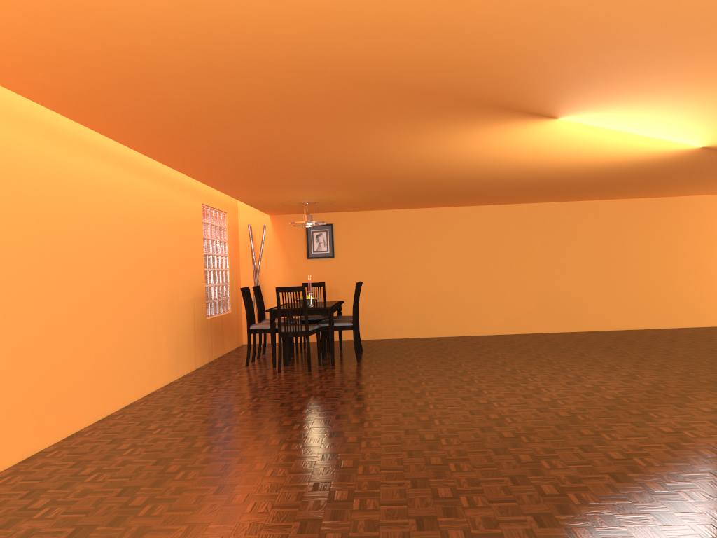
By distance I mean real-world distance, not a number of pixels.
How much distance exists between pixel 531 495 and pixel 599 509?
0.85 feet

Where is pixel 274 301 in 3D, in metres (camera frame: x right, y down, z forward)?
(-1.12, 0.44, 8.32)

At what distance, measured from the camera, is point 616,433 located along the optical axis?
327 cm

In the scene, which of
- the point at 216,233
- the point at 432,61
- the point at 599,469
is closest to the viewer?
the point at 432,61

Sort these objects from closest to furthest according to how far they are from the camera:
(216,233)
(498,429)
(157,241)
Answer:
1. (498,429)
2. (157,241)
3. (216,233)

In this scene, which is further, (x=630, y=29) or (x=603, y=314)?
(x=603, y=314)

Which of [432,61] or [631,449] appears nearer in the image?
[432,61]

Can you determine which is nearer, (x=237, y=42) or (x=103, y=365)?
(x=237, y=42)

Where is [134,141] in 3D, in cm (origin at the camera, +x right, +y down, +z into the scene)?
(-129, -74, 357)

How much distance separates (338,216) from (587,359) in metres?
3.79

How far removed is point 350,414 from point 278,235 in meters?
4.67

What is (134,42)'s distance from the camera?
6.87ft

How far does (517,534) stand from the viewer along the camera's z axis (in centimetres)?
209

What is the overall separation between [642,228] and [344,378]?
4967mm

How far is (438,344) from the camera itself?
745 centimetres

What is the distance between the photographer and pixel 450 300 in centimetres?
822

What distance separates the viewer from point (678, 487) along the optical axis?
2469 mm

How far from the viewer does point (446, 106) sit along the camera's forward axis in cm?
310

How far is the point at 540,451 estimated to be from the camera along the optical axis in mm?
3016

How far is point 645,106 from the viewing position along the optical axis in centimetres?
326

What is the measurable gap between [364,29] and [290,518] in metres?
1.77

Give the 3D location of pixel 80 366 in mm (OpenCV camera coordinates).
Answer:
(-1743, 607, 3889)

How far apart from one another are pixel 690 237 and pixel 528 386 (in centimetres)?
479
